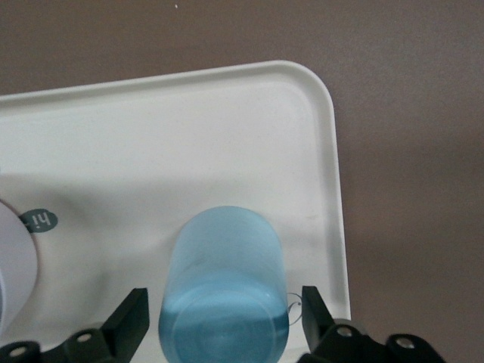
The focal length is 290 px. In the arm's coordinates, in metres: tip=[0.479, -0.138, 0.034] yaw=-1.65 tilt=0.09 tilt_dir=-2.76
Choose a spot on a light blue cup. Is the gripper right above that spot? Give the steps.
Light blue cup: pixel (224, 309)
Going straight down, the gripper lands at: (225, 295)
Gap right in the picture ≈ 0.001 m
Gap up in the picture ≈ 0.019 m (measured in the arm's xy plane; from this camera angle, the point appears below the landing spot)
Picture right, in the arm's axes = (cos(yaw), sin(yaw)) = (cos(-1.65), sin(-1.65)) = (-0.079, -0.997)
Picture up, in the arm's axes = (-sin(yaw), cos(yaw)) = (0.997, -0.079)
Move = gap right × picture right + gap up × picture up = 0.001 × (-0.079, -0.997) + 0.019 × (0.997, -0.079) = (0.019, -0.002) m
New position = tip + move = (0.479, -0.138) + (0.019, -0.002) = (0.498, -0.140) m
Length of the move = √(0.019² + (-0.002)²) = 0.019 m
Lined up (within 0.02 m)? 0.019 < 0.02, so yes
